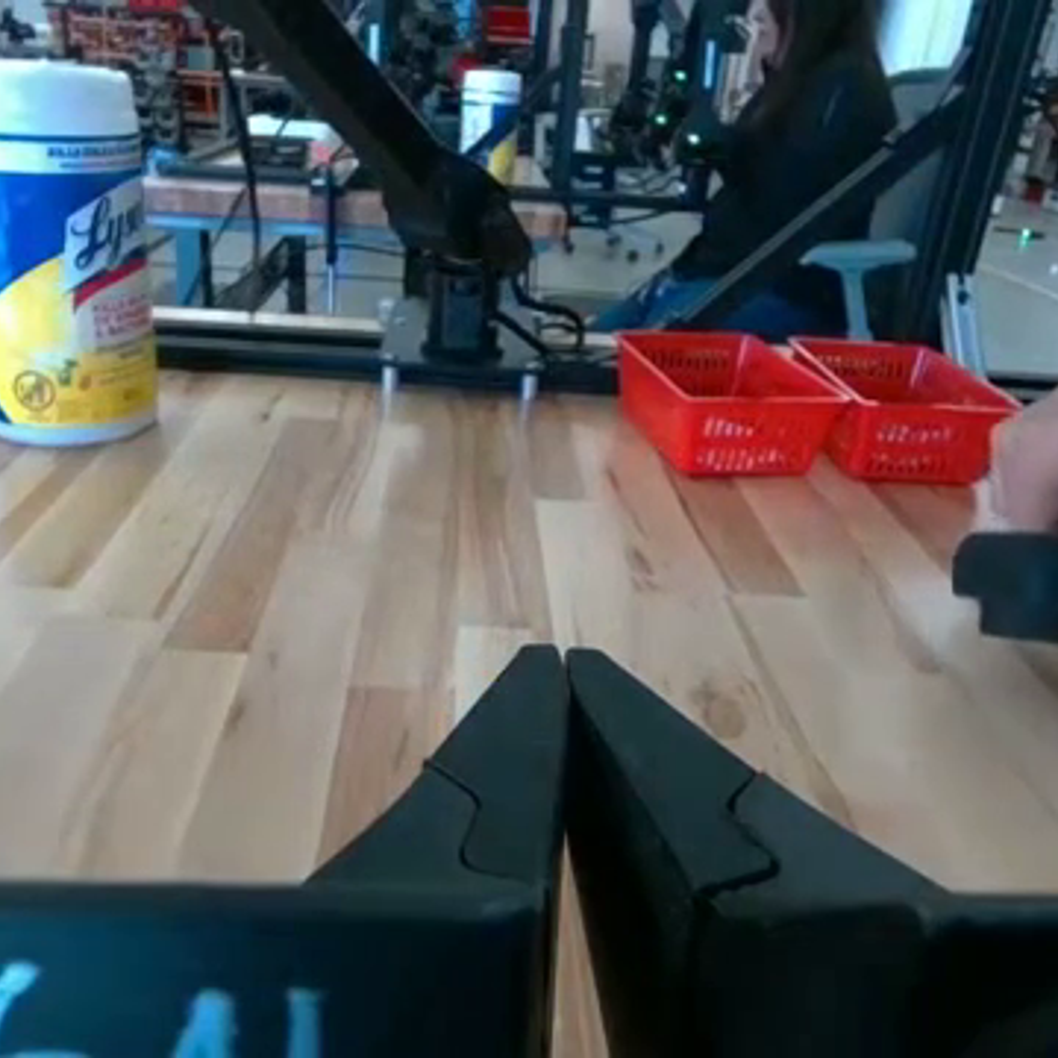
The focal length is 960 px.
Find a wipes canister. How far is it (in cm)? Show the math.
Pixel: (33, 119)
Edges: (31, 62), (62, 442)
Apparent span = sqrt((62 - 31)^2 + (442 - 62)^2) = 381 px
Real span ≈ 21.0 cm
Distance from the camera = focal length * real span / apparent span = 960 * 21.0 / 381 = 52.9 cm
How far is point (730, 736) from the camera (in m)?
0.38
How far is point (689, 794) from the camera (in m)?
0.07
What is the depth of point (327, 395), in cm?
71.0
